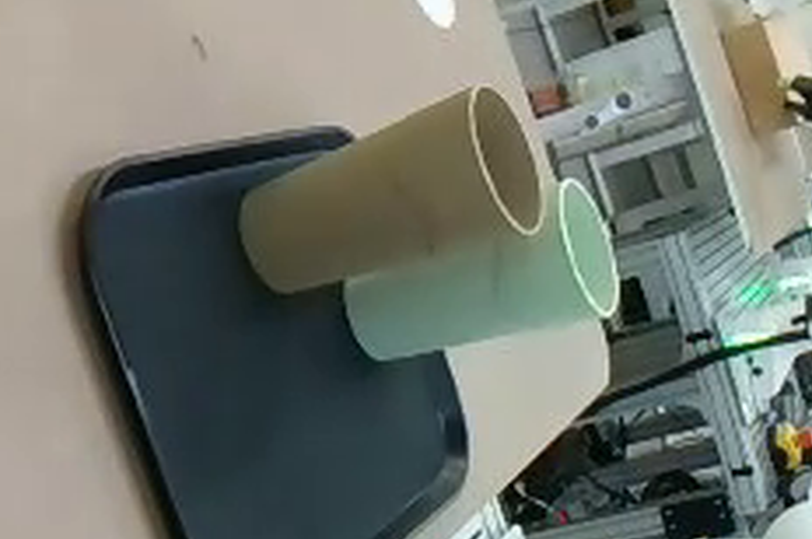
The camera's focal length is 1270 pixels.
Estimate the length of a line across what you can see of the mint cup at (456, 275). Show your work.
Actual size ≈ 17.4 cm
Endpoints: (344, 298), (612, 245)
Apparent size = √((612 - 344)² + (298 - 245)²) = 273 px
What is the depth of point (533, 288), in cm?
73.5
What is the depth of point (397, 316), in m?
0.785
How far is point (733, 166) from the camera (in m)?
2.339
